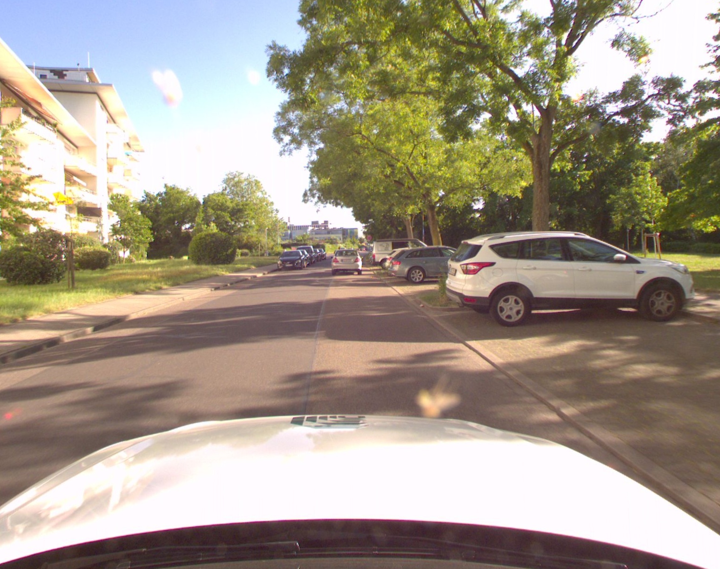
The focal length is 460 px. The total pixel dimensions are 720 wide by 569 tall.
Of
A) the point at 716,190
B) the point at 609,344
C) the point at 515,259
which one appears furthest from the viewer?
the point at 716,190

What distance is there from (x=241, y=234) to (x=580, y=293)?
70419mm

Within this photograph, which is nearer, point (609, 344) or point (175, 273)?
point (609, 344)

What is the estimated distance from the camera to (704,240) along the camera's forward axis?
170 ft

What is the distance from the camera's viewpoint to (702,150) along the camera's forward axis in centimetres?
2124

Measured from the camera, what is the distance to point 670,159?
51.3 metres

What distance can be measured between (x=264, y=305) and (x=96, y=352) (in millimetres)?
5332

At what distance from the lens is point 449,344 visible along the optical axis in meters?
7.29

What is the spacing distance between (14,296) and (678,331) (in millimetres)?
14785

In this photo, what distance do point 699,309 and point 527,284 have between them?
325cm

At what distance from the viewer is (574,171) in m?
50.7

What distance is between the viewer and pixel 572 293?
28.6 ft

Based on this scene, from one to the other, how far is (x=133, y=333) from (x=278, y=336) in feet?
9.54

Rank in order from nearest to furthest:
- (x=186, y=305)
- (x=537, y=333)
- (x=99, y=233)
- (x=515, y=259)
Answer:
(x=537, y=333) < (x=515, y=259) < (x=186, y=305) < (x=99, y=233)

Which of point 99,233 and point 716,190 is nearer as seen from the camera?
point 716,190

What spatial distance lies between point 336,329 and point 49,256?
16598mm

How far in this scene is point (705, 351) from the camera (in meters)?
6.54

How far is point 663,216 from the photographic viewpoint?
21.4 meters

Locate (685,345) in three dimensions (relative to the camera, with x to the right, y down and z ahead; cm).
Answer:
(447, 80, 686)

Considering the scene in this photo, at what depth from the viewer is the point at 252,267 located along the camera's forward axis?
3483 cm

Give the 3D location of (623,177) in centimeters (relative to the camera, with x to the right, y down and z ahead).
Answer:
(2869, -1176, 5193)

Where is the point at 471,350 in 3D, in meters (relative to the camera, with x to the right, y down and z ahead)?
(1.57, 0.92, 6.89)

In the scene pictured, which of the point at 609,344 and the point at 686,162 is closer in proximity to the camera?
the point at 609,344
